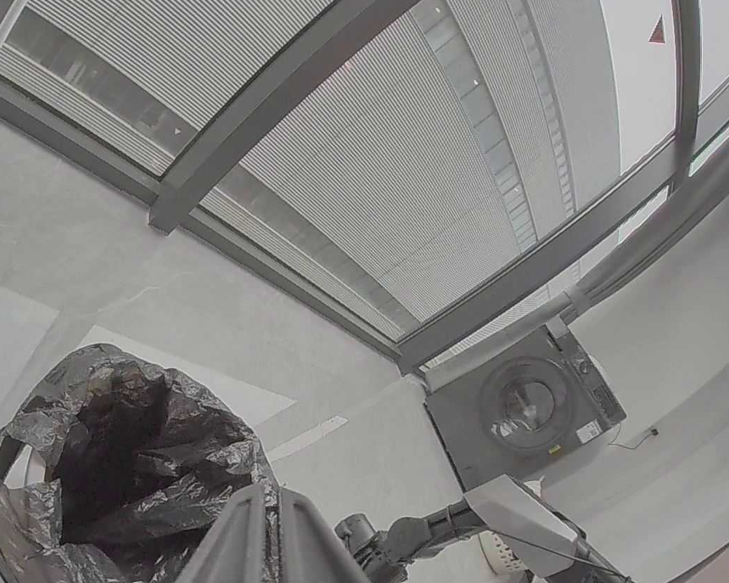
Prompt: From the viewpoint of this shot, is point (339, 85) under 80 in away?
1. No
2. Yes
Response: 2. Yes

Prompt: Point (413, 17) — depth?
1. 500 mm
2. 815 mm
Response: 2. 815 mm

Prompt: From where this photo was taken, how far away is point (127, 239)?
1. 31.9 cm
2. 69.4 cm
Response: 2. 69.4 cm

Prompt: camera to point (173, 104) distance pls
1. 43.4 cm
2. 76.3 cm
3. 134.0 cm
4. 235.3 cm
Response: 2. 76.3 cm

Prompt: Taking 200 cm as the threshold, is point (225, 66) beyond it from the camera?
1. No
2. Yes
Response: 1. No

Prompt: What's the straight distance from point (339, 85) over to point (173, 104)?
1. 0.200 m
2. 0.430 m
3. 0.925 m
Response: 2. 0.430 m

